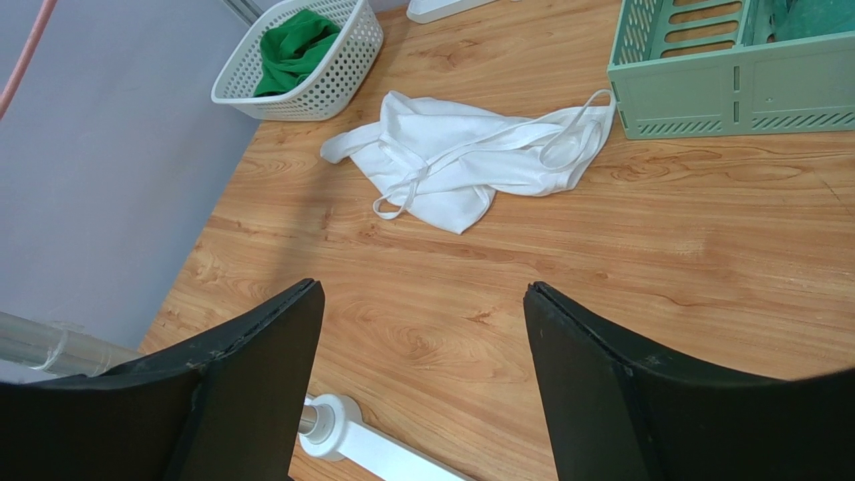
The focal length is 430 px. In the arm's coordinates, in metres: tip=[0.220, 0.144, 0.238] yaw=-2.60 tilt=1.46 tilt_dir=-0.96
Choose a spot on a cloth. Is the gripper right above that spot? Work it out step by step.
Cloth: pixel (443, 152)
Where the gripper would land: (585, 404)
Error right in the image ≈ -0.091 m
Error up in the image ≈ 0.266 m
Image right, in the arm's axes = (cos(yaw), sin(yaw)) = (cos(-2.60), sin(-2.60)) = (-0.857, -0.516)
Image up, in the arm's axes = (-sin(yaw), cos(yaw)) = (0.516, -0.857)
Move = error right × image right + error up × image up = -0.091 × (-0.857, -0.516) + 0.266 × (0.516, -0.857) = (0.215, -0.181) m
Target = tip + move = (0.220, 0.144) + (0.215, -0.181) = (0.435, -0.037) m
Length of the move = √(0.215² + (-0.181)²) = 0.281 m
Lined up (within 0.02 m)? 0.281 ≥ 0.02, so no
